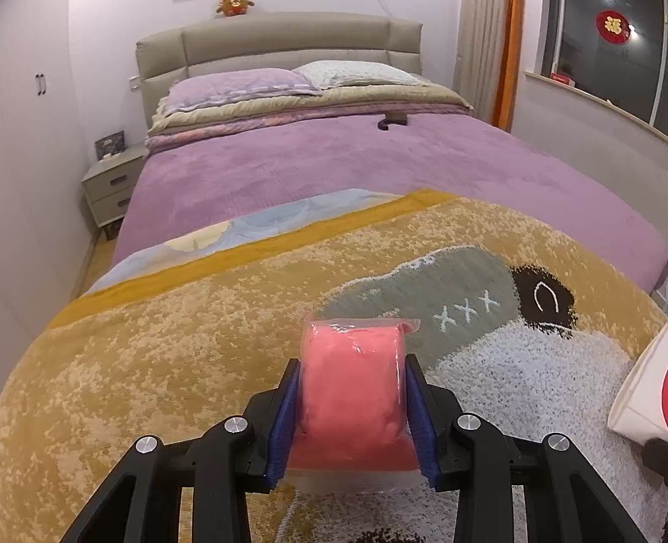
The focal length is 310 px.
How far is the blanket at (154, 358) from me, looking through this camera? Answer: Around 134 mm.
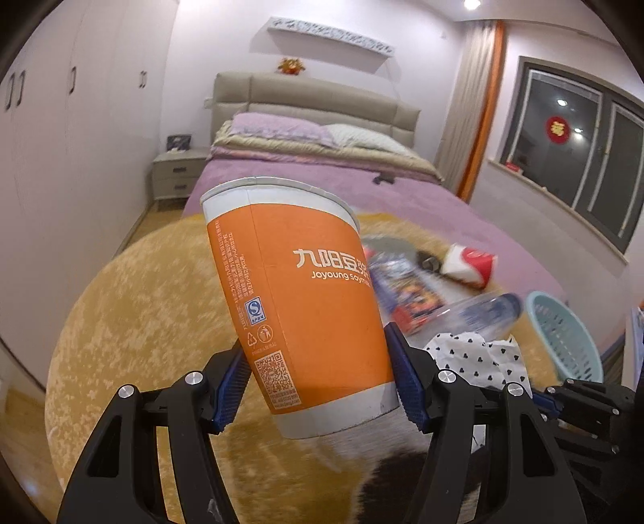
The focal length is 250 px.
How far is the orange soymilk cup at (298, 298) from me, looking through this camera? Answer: Around 90 mm.
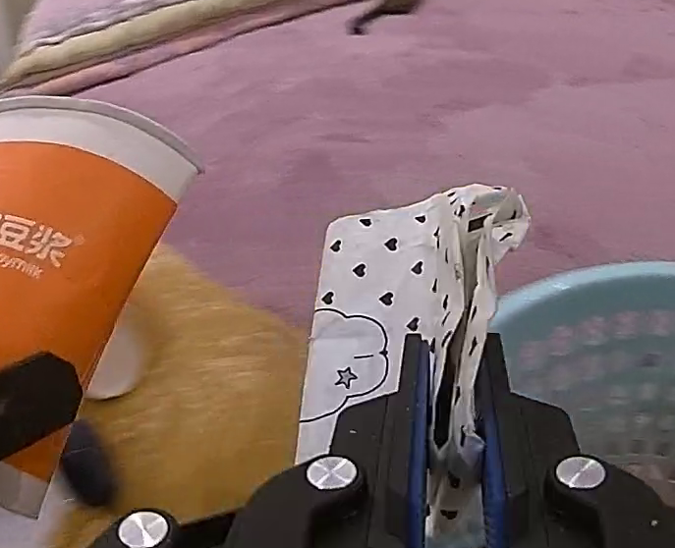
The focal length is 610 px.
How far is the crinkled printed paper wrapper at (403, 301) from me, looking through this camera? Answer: Around 148 mm.
